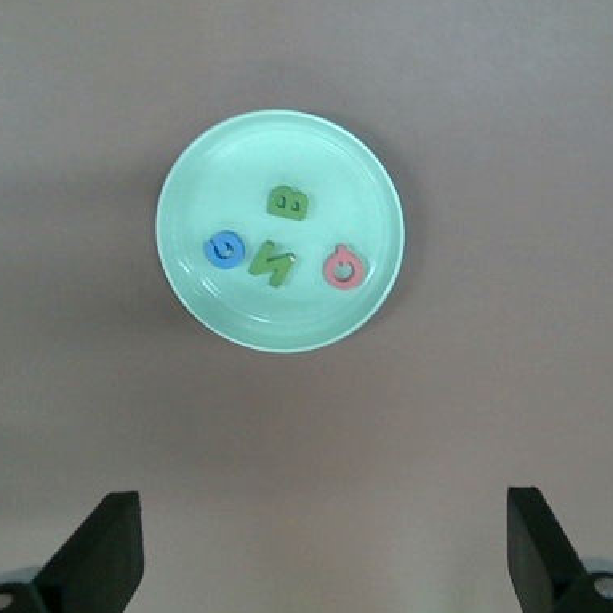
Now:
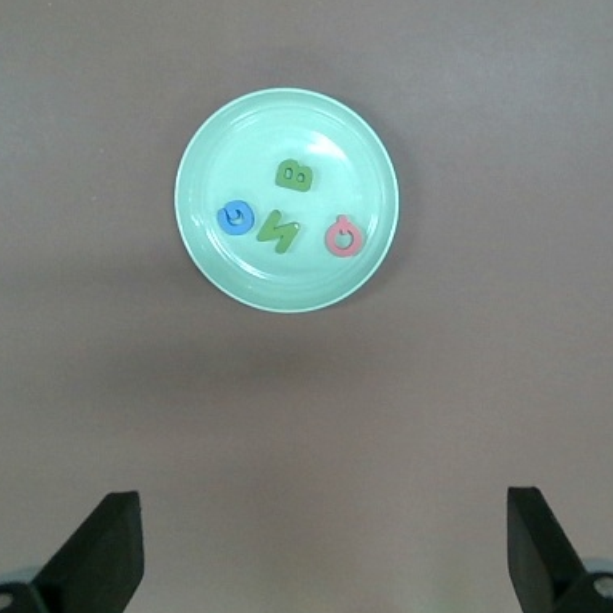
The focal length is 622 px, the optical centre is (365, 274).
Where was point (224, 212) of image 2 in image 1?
[212, 244]
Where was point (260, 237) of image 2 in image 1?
[252, 270]
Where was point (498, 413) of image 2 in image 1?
[509, 441]
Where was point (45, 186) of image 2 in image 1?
[10, 220]
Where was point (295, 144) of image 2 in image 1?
[287, 169]
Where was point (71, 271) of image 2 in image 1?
[46, 310]
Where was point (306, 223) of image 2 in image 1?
[302, 254]
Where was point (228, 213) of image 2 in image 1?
[215, 246]
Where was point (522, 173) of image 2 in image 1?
[537, 194]
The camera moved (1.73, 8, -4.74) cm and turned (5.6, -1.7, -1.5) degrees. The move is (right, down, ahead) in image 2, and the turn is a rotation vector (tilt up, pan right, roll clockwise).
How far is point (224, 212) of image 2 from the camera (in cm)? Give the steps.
Match in image 1: (212, 244)
Lens distortion: small
Corrected for the turn = (212, 244) rotated by (-5.6, 1.7, 1.5) degrees = (232, 301)
Shift in y = 301 - 212 = 89 px
Pixels from centre = 301 - 274 = 27 px
Depth = (focal length * move down - pixels from centre * move ahead) / shift = (622 * 8 - 27 * (-4.74)) / 89 = (4976 - (-127.98)) / 89 = 5103.98 / 89 = 57.3 cm
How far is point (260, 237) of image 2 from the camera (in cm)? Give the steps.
Match in image 1: (252, 270)
Lens distortion: small
Corrected for the turn = (252, 270) rotated by (-5.6, 1.7, 1.5) degrees = (270, 328)
Shift in y = 328 - 237 = 91 px
Pixels from centre = 328 - 274 = 54 px
Depth = (focal length * move down - pixels from centre * move ahead) / shift = (622 * 8 - 54 * (-4.74)) / 91 = (4976 - (-255.96)) / 91 = 5231.96 / 91 = 57.5 cm
